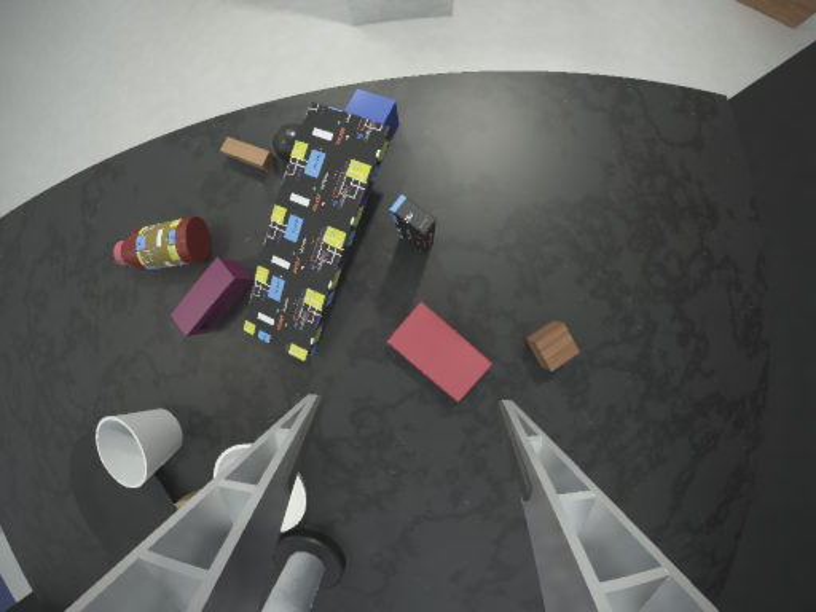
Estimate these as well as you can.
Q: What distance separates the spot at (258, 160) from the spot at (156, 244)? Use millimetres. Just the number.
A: 143
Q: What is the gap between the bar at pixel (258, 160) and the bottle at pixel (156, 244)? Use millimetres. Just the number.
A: 77
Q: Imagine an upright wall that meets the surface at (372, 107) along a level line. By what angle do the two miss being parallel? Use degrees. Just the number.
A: 90
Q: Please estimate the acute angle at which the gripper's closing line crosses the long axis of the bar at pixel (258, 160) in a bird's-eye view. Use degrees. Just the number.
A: 23
